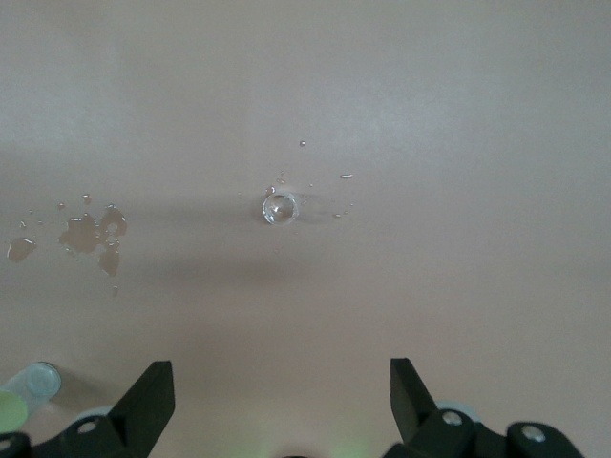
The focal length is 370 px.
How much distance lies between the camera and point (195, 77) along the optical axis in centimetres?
57.8

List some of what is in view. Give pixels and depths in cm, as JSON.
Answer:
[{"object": "tumbler", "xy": [280, 207], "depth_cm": 61.6}]

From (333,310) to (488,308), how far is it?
10.66 inches

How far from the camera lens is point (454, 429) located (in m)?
0.10

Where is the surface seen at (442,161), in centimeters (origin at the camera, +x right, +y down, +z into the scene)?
(21.8, -11.2, 59.7)

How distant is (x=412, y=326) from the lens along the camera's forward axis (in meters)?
0.65

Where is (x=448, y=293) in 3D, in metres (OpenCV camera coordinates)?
(0.244, 0.109, 0.639)

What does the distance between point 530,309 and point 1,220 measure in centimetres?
92.9

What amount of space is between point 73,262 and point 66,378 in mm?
227

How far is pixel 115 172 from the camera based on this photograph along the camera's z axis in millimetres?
609

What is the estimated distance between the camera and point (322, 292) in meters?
0.64

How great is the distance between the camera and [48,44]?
57.2cm

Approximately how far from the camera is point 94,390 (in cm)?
68.7

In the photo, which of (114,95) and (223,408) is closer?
(114,95)

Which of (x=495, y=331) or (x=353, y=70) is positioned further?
(x=495, y=331)

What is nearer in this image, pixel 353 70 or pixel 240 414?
pixel 353 70

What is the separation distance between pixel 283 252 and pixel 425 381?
1.161ft

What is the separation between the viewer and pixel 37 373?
657 mm
